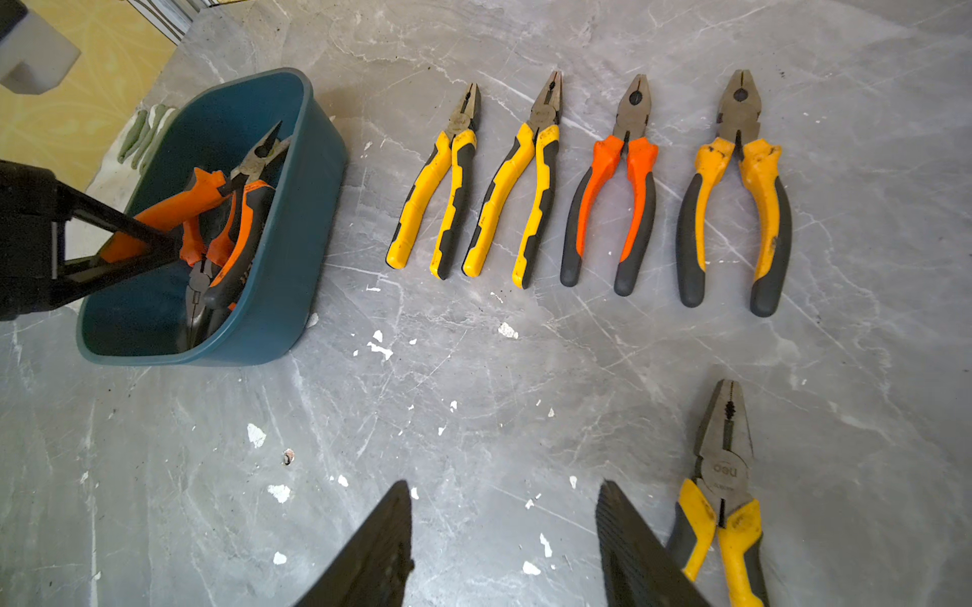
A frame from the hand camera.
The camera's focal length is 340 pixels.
**If this photo were printed on thin paper, held up to a light and viewed from the back, on which side would the pliers near column 633, row 113 be: right or left? Format: JSON**
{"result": "left"}

**Suppose another picture is butted against this photo's left edge. Is the storage box near column 294, row 210 nearer that shared border than the opposite edge? Format: JSON**
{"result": "yes"}

**Suppose the picture were reflected as in a mirror. Where would the gripper sit relative to the pliers near column 633, row 113, right or left? Format: JSON**
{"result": "right"}

